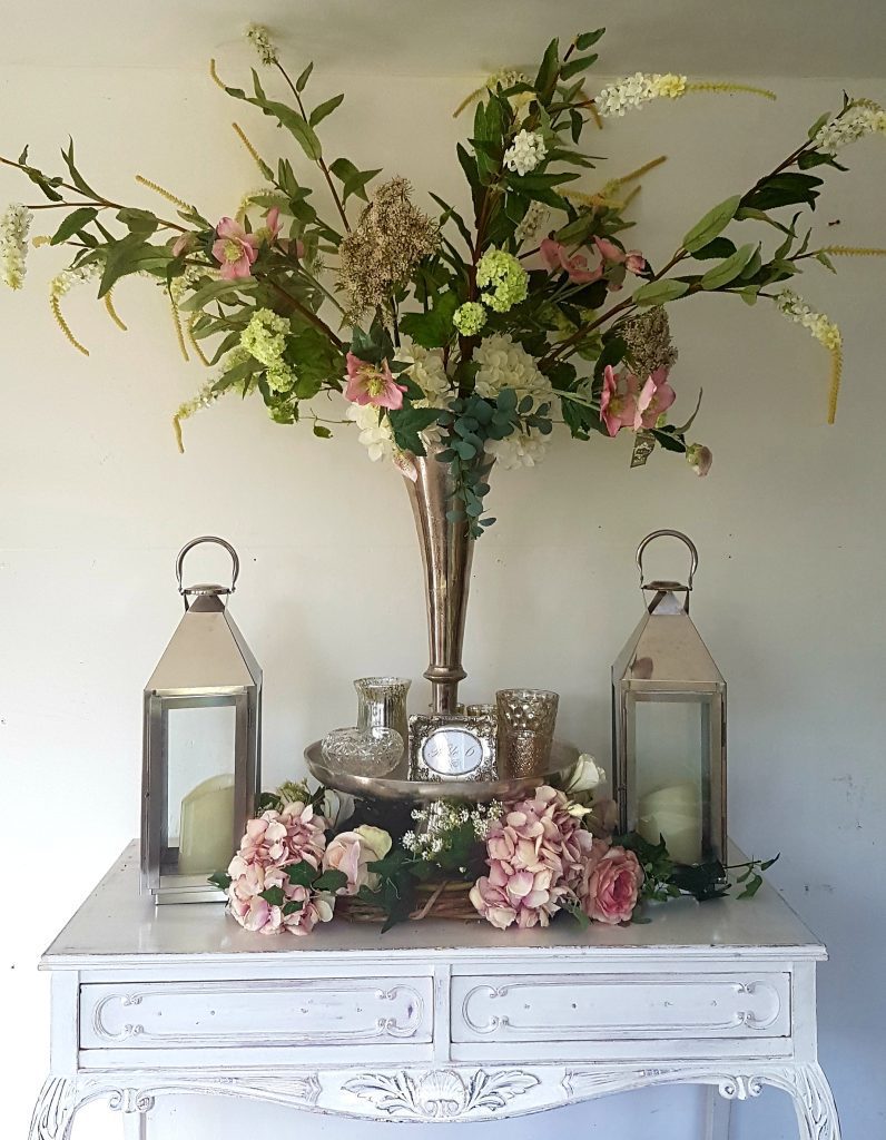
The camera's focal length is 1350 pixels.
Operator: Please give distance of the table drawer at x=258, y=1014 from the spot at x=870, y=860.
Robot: About 104 centimeters.
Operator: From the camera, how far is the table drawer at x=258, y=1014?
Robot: About 166 centimeters.
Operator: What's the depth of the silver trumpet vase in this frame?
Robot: About 190 centimeters.
